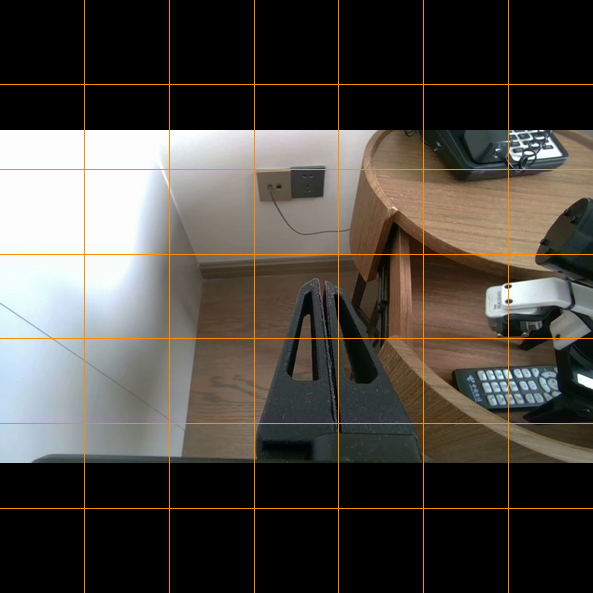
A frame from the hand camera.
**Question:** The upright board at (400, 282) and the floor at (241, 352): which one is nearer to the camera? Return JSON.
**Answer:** {"estimate": "upright board"}

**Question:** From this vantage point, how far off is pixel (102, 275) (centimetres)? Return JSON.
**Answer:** {"estimate_cm": 46.6}

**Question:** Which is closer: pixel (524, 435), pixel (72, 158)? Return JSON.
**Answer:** {"estimate": "pixel (524, 435)"}

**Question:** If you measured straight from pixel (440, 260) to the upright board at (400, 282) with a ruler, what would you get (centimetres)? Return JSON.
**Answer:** {"estimate_cm": 13.4}

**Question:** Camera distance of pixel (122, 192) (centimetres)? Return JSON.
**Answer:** {"estimate_cm": 53.8}

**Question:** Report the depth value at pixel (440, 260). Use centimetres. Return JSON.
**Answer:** {"estimate_cm": 46.6}

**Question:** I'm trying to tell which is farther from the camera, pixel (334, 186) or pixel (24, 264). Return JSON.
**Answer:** {"estimate": "pixel (334, 186)"}

